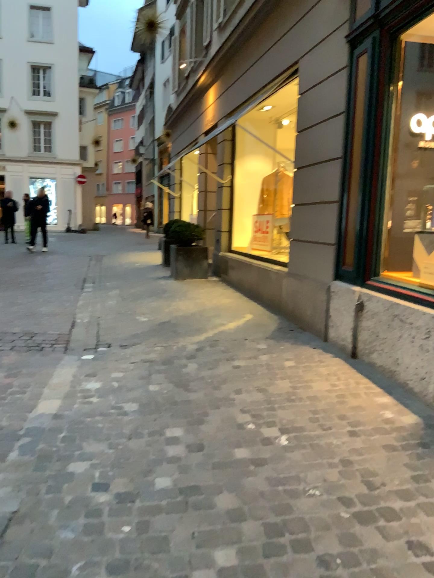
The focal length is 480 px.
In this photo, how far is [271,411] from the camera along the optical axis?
121 inches

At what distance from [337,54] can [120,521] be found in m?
4.48

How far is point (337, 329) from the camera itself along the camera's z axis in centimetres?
448

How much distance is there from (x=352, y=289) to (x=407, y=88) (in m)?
1.70

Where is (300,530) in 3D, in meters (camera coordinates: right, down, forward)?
(0.34, 0.99, 1.92)

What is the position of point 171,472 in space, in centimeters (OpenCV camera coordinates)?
(-22, 92, 234)

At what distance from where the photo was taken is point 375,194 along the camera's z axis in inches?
162

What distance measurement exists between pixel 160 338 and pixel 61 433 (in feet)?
6.60

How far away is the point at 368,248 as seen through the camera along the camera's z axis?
4188mm

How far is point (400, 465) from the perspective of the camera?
241 cm

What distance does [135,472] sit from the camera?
91.7 inches

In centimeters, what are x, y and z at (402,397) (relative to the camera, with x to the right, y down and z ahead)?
(126, 78, 326)

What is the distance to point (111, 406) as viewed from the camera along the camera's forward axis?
122 inches

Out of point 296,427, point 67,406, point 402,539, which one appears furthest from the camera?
point 67,406

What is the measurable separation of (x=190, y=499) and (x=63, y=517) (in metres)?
0.53

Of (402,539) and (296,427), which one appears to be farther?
(296,427)

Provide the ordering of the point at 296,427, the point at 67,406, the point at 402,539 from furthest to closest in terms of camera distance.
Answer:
1. the point at 67,406
2. the point at 296,427
3. the point at 402,539

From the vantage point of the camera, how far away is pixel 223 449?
2.57 metres

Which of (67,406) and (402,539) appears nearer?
(402,539)

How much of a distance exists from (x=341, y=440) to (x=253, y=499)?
2.53ft

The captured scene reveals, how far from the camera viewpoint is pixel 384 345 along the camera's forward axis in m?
3.78

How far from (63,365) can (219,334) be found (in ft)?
5.29

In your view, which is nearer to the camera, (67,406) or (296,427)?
(296,427)
